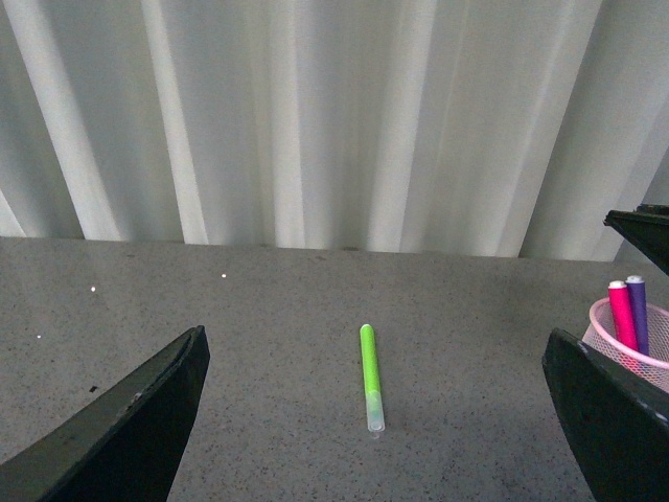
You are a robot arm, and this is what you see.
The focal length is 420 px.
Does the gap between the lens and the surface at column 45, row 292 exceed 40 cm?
yes
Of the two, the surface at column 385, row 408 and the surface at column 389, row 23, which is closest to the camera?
the surface at column 385, row 408
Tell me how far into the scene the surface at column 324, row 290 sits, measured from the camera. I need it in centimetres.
about 56.3 cm
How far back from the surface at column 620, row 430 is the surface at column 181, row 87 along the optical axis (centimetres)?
about 43.6 cm
